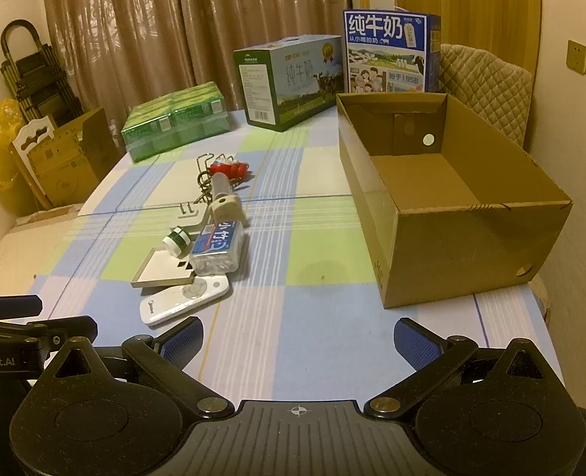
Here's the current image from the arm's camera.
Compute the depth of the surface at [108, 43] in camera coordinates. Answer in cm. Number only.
123.3

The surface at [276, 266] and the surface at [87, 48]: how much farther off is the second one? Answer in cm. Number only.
86.4

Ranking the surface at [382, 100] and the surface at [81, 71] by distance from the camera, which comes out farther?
surface at [81, 71]

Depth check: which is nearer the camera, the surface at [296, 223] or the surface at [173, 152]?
surface at [296, 223]

